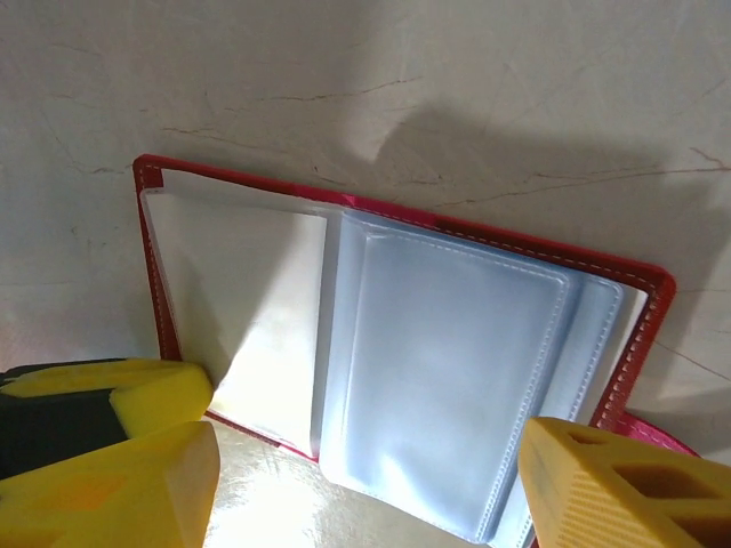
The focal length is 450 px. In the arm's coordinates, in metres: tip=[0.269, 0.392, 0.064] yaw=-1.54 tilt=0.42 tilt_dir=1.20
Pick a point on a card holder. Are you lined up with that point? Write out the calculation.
Card holder: at (457, 377)
Going straight down, the gripper lands at: (419, 360)
Offset right in the picture ≈ 0.011 m
Offset up in the picture ≈ -0.002 m
Picture right, in the arm's axes = (cos(yaw), sin(yaw)) = (cos(-1.54), sin(-1.54)) = (0.031, -1.000)
Picture up, in the arm's axes = (-sin(yaw), cos(yaw)) = (1.000, 0.031)
Move = offset right × picture right + offset up × picture up = 0.011 × (0.031, -1.000) + (-0.002) × (1.000, 0.031) = (-0.002, -0.011) m
Goal = tip + move = (0.269, 0.392) + (-0.002, -0.011) = (0.267, 0.381) m
Length of the move = √((-0.002)² + (-0.011)²) = 0.011 m
Lined up (within 0.02 m)? 0.011 < 0.02, so yes
